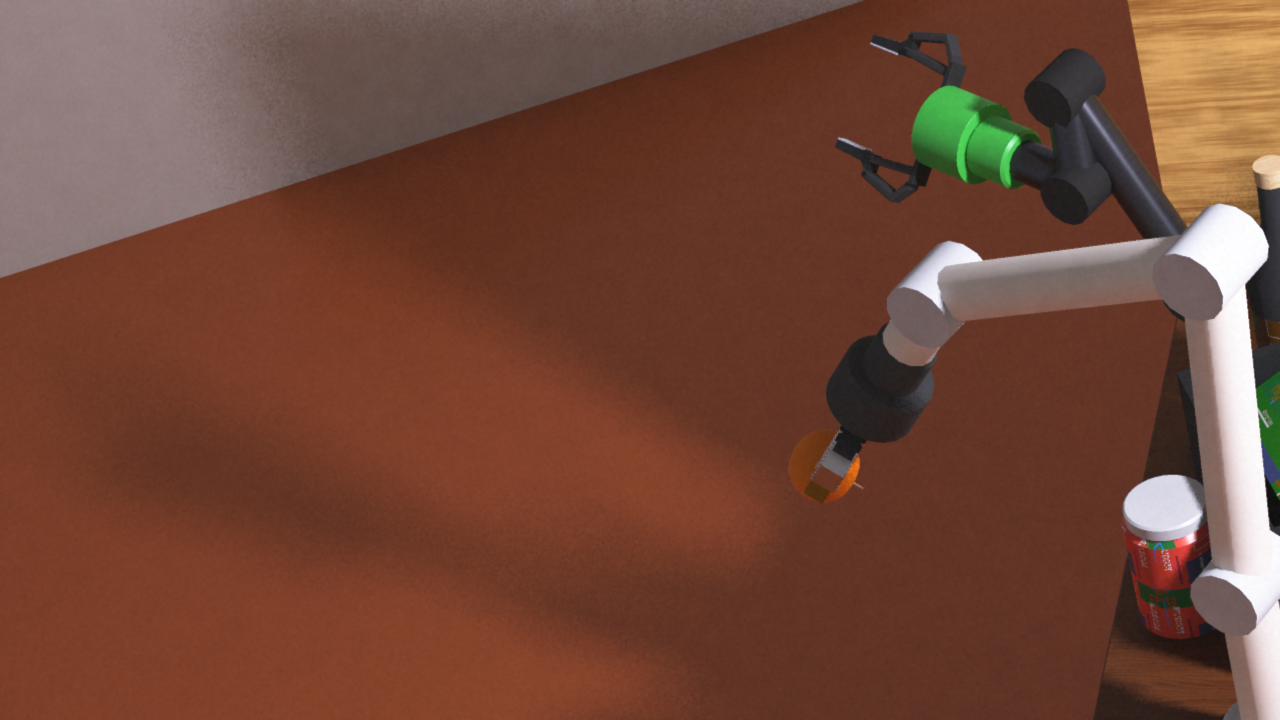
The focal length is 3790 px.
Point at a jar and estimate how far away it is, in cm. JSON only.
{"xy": [1167, 552], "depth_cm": 332.9}
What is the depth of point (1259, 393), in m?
3.420
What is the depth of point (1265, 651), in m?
3.162
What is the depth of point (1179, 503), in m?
3.342
